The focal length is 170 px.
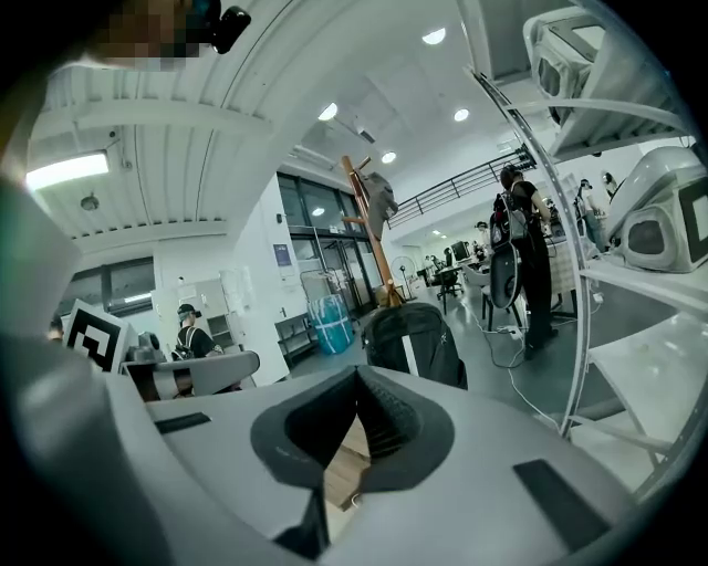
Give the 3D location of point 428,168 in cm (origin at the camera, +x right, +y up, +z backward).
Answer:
(255.9, 407.0, -497.9)

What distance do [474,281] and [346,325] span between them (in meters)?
2.02

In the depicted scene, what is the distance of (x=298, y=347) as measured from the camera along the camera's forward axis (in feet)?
9.21

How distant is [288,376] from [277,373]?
0.17 metres

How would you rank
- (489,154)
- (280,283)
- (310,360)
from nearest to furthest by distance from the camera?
1. (310,360)
2. (280,283)
3. (489,154)

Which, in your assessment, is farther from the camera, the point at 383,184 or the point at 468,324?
the point at 468,324

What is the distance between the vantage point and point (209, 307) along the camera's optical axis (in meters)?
1.67

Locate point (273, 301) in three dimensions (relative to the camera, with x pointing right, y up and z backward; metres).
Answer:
(-1.412, -0.311, -2.675)

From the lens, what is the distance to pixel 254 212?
2.76 m

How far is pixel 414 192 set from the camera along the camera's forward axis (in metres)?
5.58

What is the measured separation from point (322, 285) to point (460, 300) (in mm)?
3055

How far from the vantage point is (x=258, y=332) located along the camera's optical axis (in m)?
2.10

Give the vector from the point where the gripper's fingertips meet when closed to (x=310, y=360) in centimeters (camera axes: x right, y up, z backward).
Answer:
(-73.5, -120.1, -238.8)

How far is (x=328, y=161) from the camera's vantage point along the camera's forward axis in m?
4.27

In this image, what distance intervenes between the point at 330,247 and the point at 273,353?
10.357 feet

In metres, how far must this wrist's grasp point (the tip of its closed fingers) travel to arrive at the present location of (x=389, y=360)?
0.39

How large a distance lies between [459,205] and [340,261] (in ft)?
14.26

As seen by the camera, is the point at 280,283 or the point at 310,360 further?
the point at 280,283

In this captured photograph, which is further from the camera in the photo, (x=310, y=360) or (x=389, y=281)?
(x=310, y=360)

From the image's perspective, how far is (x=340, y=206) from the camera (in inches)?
211.48

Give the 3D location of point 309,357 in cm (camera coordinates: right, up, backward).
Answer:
(-81.6, -128.9, -268.7)

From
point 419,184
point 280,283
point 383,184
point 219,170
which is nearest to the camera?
point 383,184

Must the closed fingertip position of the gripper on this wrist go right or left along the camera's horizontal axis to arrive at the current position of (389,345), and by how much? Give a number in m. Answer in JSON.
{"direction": "right", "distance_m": 0.104}

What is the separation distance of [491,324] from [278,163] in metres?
2.84

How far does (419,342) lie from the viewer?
1.478ft

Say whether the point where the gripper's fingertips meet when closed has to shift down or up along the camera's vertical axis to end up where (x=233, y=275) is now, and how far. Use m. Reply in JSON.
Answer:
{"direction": "up", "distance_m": 0.156}

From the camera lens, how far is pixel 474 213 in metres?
4.64
